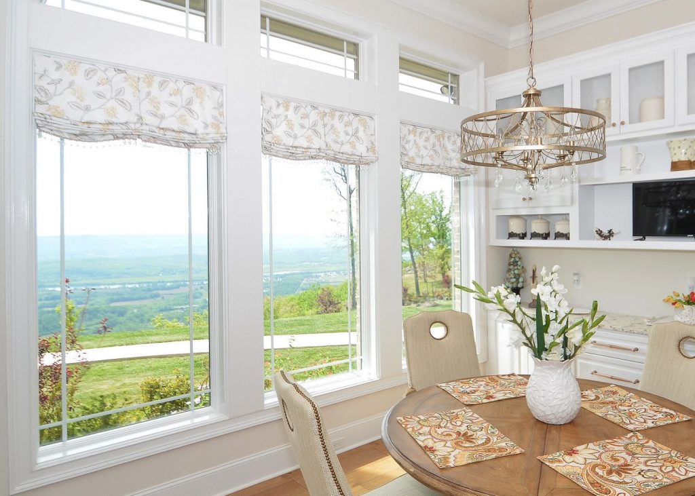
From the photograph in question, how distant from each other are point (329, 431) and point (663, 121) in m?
2.79

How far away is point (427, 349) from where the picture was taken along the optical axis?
2.64 m

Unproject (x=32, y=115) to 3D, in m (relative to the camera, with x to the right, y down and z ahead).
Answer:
(-1.32, -0.56, 2.06)

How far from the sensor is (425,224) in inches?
148

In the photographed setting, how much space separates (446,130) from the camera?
3.75 m

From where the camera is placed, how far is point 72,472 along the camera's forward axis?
216 cm

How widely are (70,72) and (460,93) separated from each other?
9.38 ft

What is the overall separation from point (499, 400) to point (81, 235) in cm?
201

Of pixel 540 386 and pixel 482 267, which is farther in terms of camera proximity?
pixel 482 267

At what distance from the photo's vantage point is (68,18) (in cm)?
213

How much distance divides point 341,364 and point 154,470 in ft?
4.25

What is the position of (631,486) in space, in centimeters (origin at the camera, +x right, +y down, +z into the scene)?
(77, 64, 132)

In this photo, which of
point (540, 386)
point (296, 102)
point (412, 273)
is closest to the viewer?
point (540, 386)

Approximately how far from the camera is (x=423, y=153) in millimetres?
3559

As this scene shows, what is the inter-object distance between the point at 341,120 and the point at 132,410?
6.61ft

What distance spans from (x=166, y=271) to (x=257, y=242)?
0.50 m

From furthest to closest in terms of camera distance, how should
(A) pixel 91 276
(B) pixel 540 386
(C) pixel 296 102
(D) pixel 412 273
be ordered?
1. (D) pixel 412 273
2. (C) pixel 296 102
3. (A) pixel 91 276
4. (B) pixel 540 386

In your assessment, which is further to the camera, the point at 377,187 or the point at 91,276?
the point at 377,187

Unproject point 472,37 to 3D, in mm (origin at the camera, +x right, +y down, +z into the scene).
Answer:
(1007, -1692, 3949)

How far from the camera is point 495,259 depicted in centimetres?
414

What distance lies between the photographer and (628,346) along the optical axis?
10.2ft

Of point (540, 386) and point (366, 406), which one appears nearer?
point (540, 386)

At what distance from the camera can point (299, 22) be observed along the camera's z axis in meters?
3.00
